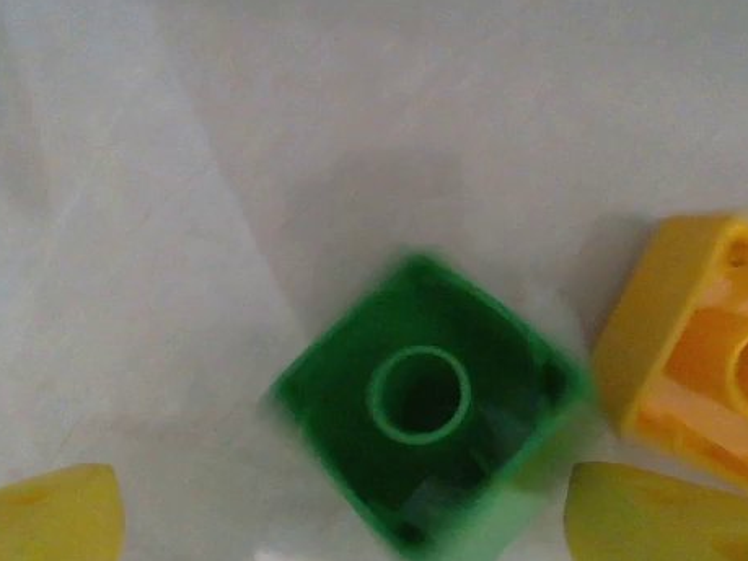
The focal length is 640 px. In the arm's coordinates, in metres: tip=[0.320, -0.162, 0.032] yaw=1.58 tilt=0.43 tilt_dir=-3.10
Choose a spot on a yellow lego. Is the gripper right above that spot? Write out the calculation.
Yellow lego: pixel (732, 351)
Spot straight below the gripper: (343, 498)
Offset right in the picture ≈ 0.049 m
Offset up in the picture ≈ 0.023 m
Picture right, in the arm's axes = (cos(yaw), sin(yaw)) = (cos(1.58), sin(1.58)) = (-0.009, 1.000)
Picture up, in the arm's axes = (-sin(yaw), cos(yaw)) = (-1.000, -0.009)
Move = offset right × picture right + offset up × picture up = 0.049 × (-0.009, 1.000) + 0.023 × (-1.000, -0.009) = (-0.023, 0.049) m
Target = tip + move = (0.320, -0.162) + (-0.023, 0.049) = (0.297, -0.113) m
Distance to move = √((-0.023)² + 0.049²) = 0.054 m
Lined up (within 0.02 m)? 0.054 ≥ 0.02, so no
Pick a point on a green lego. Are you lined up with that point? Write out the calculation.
Green lego: pixel (435, 405)
Spot straight below the gripper: (343, 498)
Offset right in the picture ≈ 0.013 m
Offset up in the picture ≈ 0.013 m
Picture right, in the arm's axes = (cos(yaw), sin(yaw)) = (cos(1.58), sin(1.58)) = (-0.009, 1.000)
Picture up, in the arm's axes = (-sin(yaw), cos(yaw)) = (-1.000, -0.009)
Move = offset right × picture right + offset up × picture up = 0.013 × (-0.009, 1.000) + 0.013 × (-1.000, -0.009) = (-0.013, 0.013) m
Target = tip + move = (0.320, -0.162) + (-0.013, 0.013) = (0.307, -0.149) m
Distance to move = √((-0.013)² + 0.013²) = 0.018 m
Lined up (within 0.02 m)? 0.018 < 0.02, so yes
